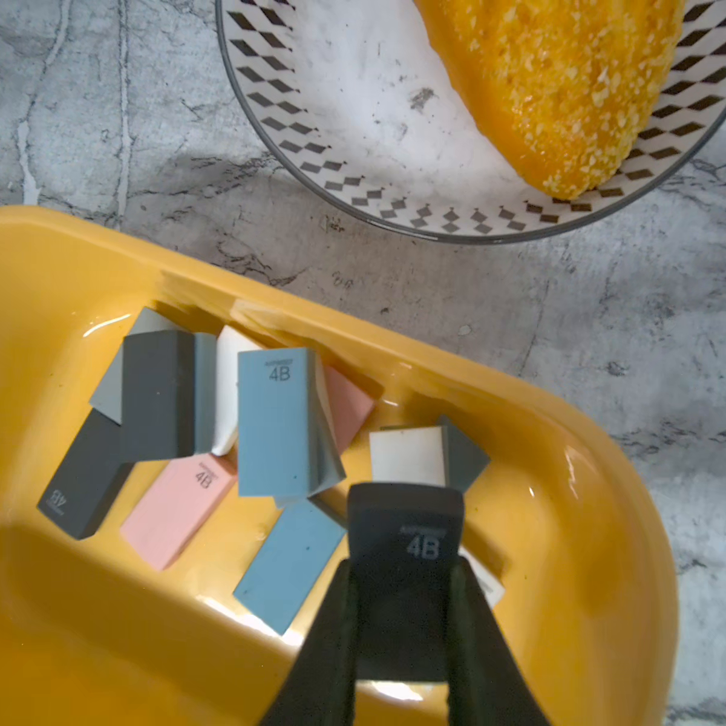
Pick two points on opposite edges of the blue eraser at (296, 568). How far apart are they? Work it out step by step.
Actual size ≈ 2.4 cm
Opposite edges: (261, 547), (316, 580)
Size in pixels = √((316 − 261)² + (580 − 547)²) = 64 px
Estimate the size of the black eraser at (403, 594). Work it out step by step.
Actual size ≈ 4.3 cm
Opposite edges: (401, 680), (406, 484)
Size in pixels = √((406 − 401)² + (680 − 484)²) = 196 px
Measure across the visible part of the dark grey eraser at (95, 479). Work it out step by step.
Actual size ≈ 2.7 cm
Opposite edges: (62, 461), (118, 492)
Size in pixels = √((118 − 62)² + (492 − 461)²) = 64 px
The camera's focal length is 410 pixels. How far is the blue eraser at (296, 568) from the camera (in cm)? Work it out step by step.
Depth = focal length × actual size ÷ size in pixels = 410 × 2.4 ÷ 64 = 15.4 cm
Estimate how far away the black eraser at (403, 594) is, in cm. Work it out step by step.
Depth = focal length × actual size ÷ size in pixels = 410 × 4.3 ÷ 196 = 9.0 cm
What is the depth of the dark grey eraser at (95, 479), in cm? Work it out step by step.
Depth = focal length × actual size ÷ size in pixels = 410 × 2.7 ÷ 64 = 17.3 cm
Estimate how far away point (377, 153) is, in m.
0.180
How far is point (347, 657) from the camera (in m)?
0.071
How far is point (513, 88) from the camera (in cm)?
12.6
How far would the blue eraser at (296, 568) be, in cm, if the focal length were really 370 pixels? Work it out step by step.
Depth = focal length × actual size ÷ size in pixels = 370 × 2.4 ÷ 64 = 13.9 cm
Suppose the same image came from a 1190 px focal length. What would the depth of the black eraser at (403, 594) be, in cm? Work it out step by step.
Depth = focal length × actual size ÷ size in pixels = 1190 × 4.3 ÷ 196 = 26.1 cm
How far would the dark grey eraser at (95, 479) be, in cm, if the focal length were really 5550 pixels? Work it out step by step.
Depth = focal length × actual size ÷ size in pixels = 5550 × 2.7 ÷ 64 = 234.1 cm
